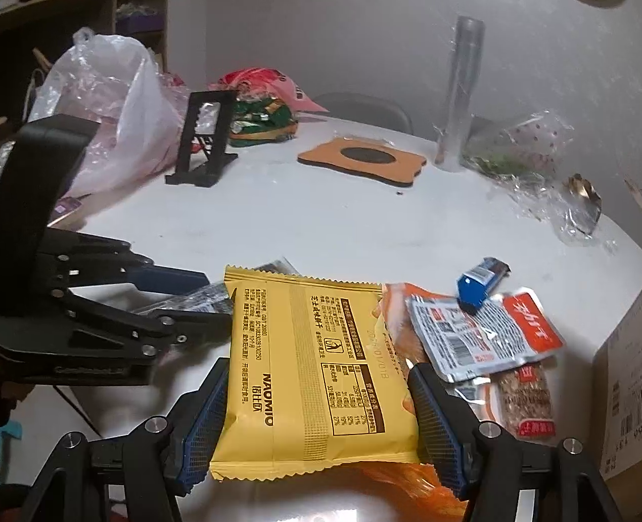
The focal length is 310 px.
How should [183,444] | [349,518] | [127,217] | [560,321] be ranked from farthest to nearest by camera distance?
[127,217]
[560,321]
[349,518]
[183,444]

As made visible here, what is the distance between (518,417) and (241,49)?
166.5 cm

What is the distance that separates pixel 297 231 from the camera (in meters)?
0.307

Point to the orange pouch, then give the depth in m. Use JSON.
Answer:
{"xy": [401, 480], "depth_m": 0.112}

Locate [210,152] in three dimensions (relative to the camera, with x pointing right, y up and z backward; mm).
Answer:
(-153, 154, -399)

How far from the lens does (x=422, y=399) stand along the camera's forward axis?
90mm

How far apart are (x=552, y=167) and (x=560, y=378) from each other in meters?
0.432

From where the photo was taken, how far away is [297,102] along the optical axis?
2.299ft

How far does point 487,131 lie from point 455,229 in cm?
28.8

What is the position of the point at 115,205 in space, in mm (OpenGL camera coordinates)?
(-269, 77, -340)

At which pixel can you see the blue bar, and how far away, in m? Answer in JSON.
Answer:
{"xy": [479, 283], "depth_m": 0.211}

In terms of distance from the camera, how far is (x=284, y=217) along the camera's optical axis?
13.00 inches

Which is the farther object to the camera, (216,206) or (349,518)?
(216,206)

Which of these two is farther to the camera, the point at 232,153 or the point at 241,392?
the point at 232,153

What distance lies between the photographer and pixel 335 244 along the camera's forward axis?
0.294 metres

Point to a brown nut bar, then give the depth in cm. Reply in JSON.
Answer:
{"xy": [525, 399], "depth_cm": 15.4}

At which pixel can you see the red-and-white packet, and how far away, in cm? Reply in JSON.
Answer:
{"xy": [482, 336], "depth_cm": 18.7}

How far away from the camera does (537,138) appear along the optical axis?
408mm

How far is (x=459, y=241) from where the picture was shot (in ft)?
1.040

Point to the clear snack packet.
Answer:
(204,303)

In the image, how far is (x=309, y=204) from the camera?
0.355 metres

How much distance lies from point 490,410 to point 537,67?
3.744 ft

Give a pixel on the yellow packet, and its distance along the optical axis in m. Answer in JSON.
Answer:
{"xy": [315, 372], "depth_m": 0.100}
